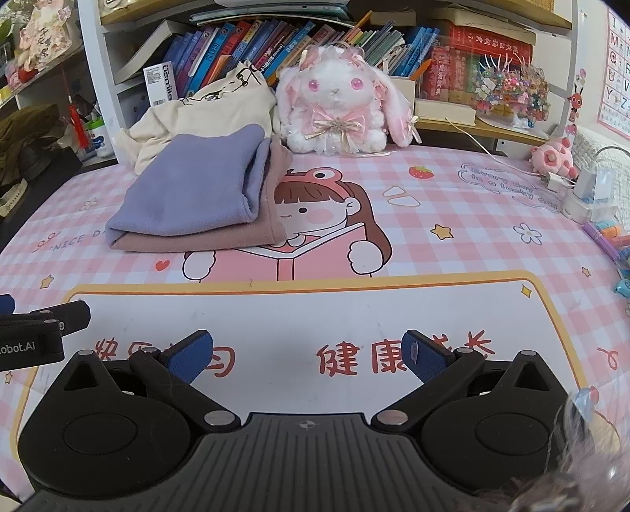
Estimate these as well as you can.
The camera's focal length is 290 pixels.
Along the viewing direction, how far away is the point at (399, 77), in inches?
~17.0in.
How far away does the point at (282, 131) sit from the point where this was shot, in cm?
~43.1cm.
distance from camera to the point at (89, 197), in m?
~0.425m.
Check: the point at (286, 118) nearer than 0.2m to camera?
No.
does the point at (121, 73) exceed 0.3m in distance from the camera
Yes.
